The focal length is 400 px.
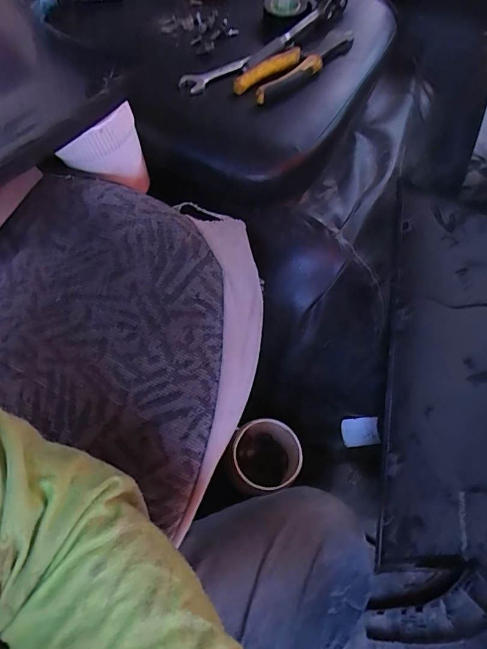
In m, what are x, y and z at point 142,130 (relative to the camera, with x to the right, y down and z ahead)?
(-0.110, -0.212, 0.439)

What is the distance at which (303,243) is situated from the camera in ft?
1.656

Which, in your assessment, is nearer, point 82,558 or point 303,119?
point 82,558

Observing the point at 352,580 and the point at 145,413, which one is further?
the point at 352,580

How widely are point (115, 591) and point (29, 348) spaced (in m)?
0.210

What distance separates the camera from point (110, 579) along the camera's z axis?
7.63 inches

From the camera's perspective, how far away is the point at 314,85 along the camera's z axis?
1.576ft

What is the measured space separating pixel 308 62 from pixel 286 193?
0.499ft

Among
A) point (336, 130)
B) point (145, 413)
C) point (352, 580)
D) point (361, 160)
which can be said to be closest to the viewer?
point (145, 413)

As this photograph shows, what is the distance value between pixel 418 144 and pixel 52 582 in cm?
68.7

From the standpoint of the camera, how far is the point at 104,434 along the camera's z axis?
30.0cm

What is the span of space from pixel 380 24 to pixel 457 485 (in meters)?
0.651

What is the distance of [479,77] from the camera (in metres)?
0.682

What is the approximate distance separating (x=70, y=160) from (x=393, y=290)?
41.7cm

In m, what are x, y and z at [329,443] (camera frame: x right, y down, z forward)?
(0.144, 0.199, 0.671)

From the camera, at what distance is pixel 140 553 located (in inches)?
8.24

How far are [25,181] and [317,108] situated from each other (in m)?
0.343

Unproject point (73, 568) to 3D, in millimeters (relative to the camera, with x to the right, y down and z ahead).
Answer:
(-82, 118, 194)

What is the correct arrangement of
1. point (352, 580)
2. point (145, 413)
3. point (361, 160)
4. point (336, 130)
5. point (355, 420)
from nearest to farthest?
point (145, 413) < point (352, 580) < point (336, 130) < point (361, 160) < point (355, 420)

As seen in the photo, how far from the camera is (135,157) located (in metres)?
0.423

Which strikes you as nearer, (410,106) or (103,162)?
(103,162)

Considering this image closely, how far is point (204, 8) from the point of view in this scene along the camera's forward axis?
54.3 centimetres

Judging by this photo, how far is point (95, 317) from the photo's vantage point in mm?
336
